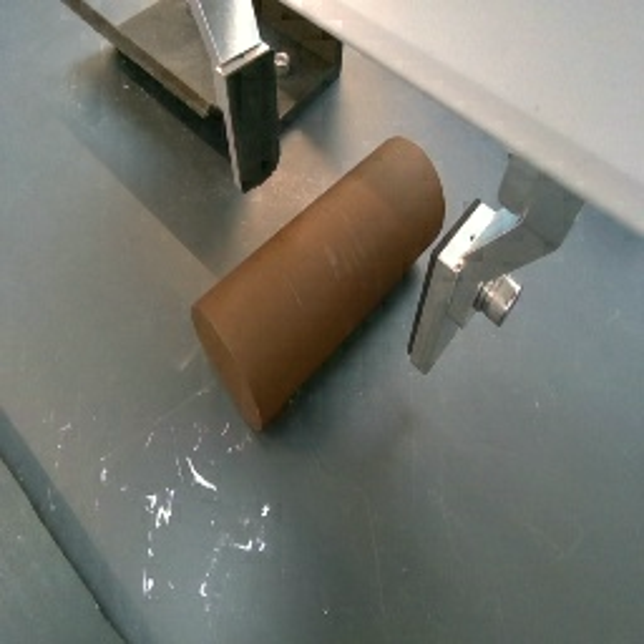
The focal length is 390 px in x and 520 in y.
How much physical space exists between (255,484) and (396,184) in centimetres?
9.9

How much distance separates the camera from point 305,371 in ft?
0.445

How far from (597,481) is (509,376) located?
4.2cm

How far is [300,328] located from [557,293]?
13.2 centimetres

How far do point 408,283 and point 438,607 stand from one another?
3.92 inches

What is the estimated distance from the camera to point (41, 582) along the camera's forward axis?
11.2cm

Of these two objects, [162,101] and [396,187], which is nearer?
[396,187]

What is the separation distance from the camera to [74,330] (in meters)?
0.162

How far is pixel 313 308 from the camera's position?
131 millimetres

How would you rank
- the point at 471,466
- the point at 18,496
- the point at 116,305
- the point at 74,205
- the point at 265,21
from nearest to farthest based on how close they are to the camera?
1. the point at 18,496
2. the point at 471,466
3. the point at 116,305
4. the point at 74,205
5. the point at 265,21

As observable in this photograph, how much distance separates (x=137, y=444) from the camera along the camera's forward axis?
0.476 feet

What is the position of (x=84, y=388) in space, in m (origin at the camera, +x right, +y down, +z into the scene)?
(-0.090, 0.020, 0.153)

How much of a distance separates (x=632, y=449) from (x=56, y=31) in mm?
352

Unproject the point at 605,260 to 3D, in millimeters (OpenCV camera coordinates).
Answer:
(145, -23, 194)

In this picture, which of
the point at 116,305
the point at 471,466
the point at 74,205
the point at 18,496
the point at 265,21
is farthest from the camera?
the point at 265,21

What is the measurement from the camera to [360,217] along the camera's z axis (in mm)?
143

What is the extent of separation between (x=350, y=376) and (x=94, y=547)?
102 millimetres

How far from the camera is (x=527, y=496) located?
145mm

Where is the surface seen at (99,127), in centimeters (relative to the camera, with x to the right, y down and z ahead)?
(-11.8, -8.0, 21.3)

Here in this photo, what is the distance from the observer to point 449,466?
0.148 meters

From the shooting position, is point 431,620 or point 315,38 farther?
point 315,38

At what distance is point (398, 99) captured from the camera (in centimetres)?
23.7

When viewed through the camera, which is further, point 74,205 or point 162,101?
point 162,101
